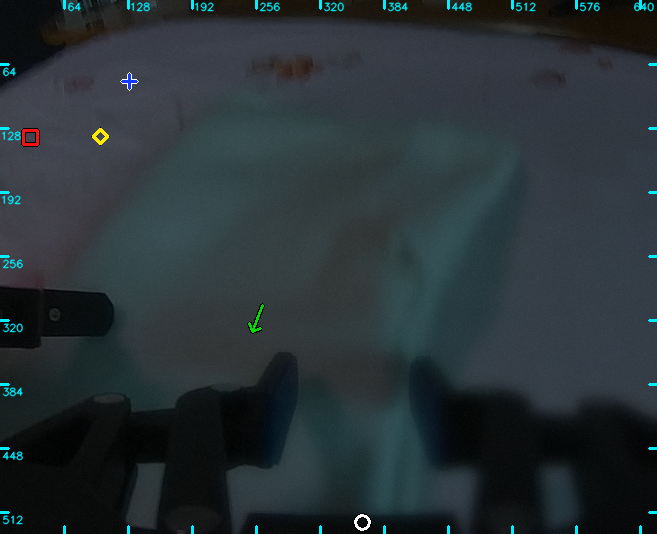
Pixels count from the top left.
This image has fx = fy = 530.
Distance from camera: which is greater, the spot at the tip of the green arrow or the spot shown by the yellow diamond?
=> The spot shown by the yellow diamond.
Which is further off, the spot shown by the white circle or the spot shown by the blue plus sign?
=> The spot shown by the blue plus sign.
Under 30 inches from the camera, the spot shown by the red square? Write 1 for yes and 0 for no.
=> 1
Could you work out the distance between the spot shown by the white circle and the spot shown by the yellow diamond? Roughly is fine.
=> Approx. 17 inches.
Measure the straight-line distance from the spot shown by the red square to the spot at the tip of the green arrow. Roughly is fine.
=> Approx. 14 inches.
